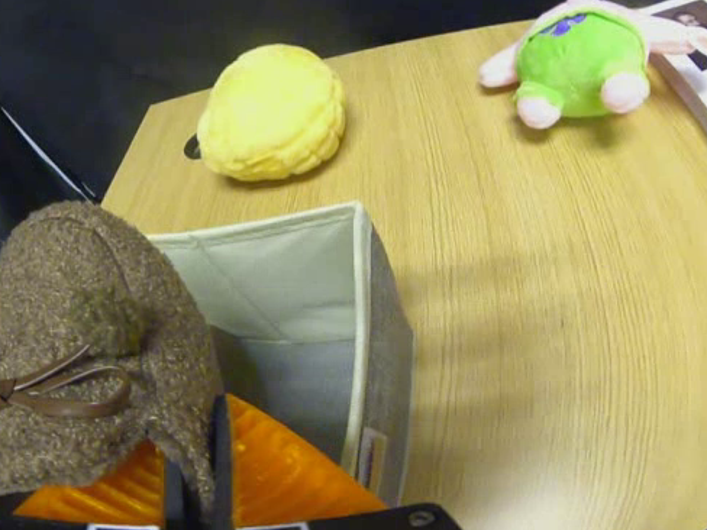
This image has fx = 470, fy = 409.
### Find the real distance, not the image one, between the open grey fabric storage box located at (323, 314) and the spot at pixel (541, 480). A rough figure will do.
0.21 m.

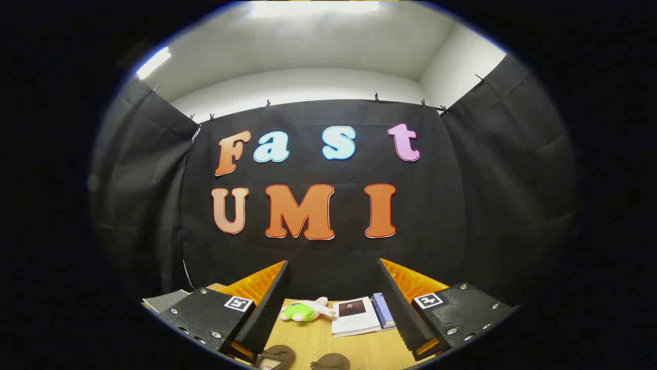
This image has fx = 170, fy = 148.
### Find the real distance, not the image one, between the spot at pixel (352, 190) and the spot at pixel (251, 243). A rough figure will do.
0.64 m.

